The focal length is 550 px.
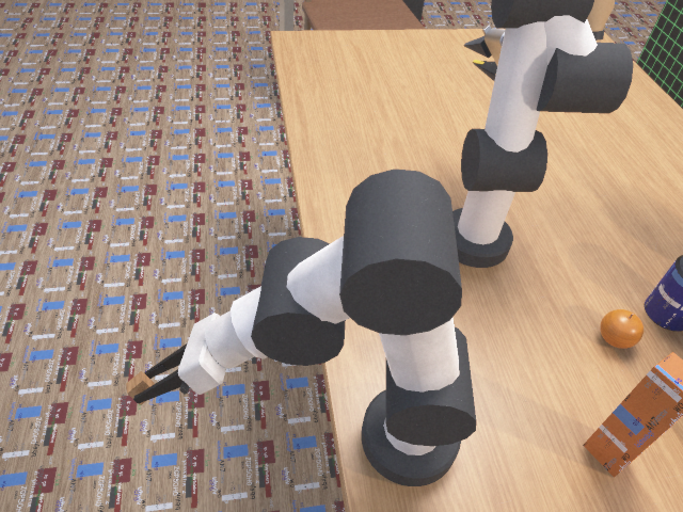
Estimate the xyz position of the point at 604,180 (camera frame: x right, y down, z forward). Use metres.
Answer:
(0.542, -0.155, 1.143)

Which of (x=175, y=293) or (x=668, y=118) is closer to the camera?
(x=668, y=118)

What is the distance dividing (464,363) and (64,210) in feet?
6.074

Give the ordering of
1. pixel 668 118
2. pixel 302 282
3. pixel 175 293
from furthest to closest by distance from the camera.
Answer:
1. pixel 175 293
2. pixel 668 118
3. pixel 302 282

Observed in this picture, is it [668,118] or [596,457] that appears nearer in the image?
[596,457]

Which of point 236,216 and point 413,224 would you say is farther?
point 236,216

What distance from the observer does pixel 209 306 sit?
178.3cm

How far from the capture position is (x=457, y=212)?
99.3 cm

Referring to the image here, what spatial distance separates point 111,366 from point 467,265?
115.0 cm

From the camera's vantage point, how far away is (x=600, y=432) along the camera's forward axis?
70.7 centimetres

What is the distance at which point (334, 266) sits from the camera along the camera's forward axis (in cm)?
49.1

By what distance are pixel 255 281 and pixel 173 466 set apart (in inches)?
25.59

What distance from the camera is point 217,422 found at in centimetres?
151.9

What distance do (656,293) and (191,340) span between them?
2.345 feet

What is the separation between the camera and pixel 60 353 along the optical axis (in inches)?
64.26

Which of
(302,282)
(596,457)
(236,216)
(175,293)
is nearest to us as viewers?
(302,282)

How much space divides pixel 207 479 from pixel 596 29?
130.4 centimetres

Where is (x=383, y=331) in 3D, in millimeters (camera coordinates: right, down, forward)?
(36, 64, 469)

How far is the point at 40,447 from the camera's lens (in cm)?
144.2

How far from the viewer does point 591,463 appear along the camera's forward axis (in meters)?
0.729

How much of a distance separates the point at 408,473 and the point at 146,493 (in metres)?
0.968

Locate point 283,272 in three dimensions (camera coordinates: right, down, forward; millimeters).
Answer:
(-61, 17, 582)

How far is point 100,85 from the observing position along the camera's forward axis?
8.556ft
